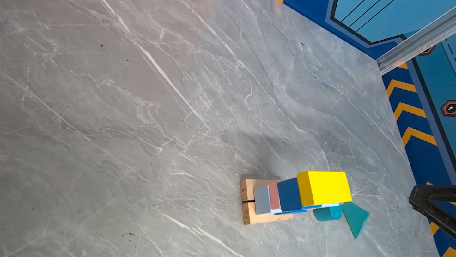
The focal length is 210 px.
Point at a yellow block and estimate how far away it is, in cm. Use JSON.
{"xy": [323, 187], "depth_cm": 20.5}
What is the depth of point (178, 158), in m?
0.248
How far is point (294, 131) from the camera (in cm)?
37.2
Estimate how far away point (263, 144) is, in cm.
32.4
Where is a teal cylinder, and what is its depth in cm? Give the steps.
Pixel: (330, 213)
Opposite edges: (314, 215), (341, 212)
Span in the image = √((341 - 314)² + (215 - 212)²) = 27 px
Real span ≈ 4.0 cm
Distance = focal length · real span / span in the image = 210 · 4.0 / 27 = 31.1 cm
